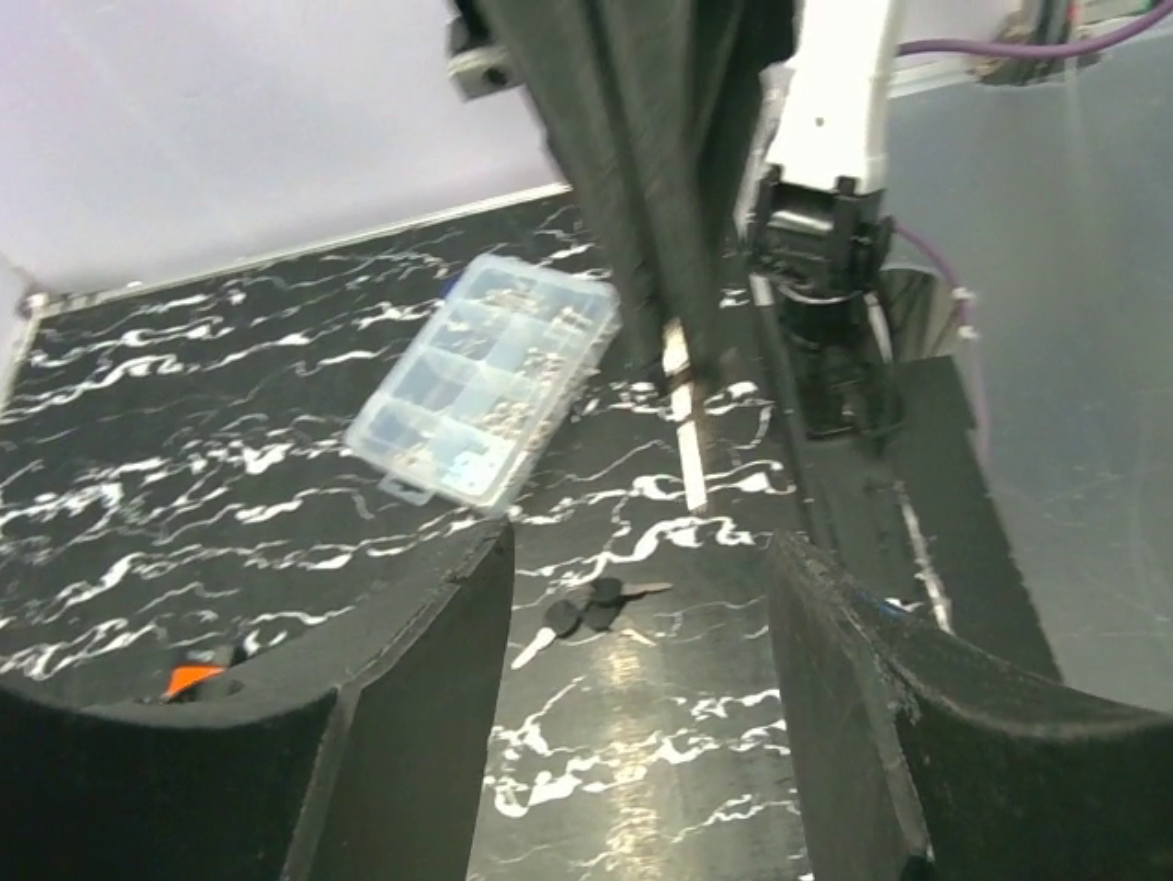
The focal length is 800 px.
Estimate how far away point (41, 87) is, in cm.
67.3
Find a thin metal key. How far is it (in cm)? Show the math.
Position in the image: (561, 617)
Edges: (512, 669), (576, 605)
Size in pixels = √((576 - 512)² + (669 - 605)²) = 91 px
True size ≈ 5.8 cm
Depth = focal length × true size / size in pixels = 800 × 5.8 / 91 = 51.0 cm
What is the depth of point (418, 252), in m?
0.748
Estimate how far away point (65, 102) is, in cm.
68.5
